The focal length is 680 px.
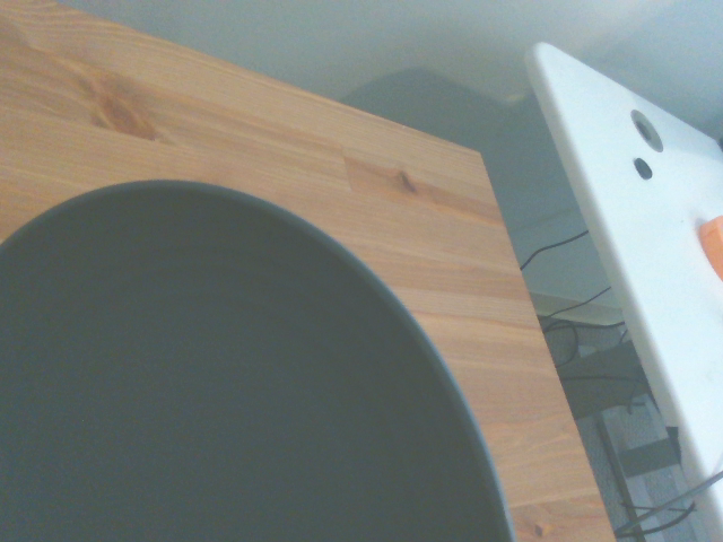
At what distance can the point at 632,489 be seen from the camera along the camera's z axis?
5.638 feet

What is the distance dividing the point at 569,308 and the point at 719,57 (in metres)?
0.959

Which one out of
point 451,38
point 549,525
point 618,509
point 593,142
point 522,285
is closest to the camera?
point 549,525

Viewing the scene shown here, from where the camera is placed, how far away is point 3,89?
388 mm

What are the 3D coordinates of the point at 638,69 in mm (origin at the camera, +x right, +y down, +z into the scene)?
(465, -339, 1159)

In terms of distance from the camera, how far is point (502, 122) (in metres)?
1.213

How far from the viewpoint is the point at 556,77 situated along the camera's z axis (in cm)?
86.8

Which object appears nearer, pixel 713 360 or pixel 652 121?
pixel 713 360

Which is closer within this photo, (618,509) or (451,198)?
(451,198)

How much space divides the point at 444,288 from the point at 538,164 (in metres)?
0.877

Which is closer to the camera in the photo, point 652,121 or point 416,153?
point 416,153

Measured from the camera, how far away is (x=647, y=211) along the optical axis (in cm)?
83.2

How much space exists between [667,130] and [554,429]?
2.242ft

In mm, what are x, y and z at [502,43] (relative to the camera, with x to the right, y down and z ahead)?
(214, -347, 1050)

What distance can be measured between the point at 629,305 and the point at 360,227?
0.334m

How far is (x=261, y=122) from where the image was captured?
1.663ft

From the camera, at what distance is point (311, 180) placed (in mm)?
509

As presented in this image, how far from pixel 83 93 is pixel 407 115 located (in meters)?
0.789

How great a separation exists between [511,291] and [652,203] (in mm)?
356

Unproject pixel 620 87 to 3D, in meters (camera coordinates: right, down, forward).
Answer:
(0.379, -0.269, 1.011)

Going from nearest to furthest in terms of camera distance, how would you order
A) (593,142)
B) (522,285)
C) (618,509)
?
(522,285) → (593,142) → (618,509)

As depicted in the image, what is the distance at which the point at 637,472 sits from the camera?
173.6cm

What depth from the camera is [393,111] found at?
113.7 cm
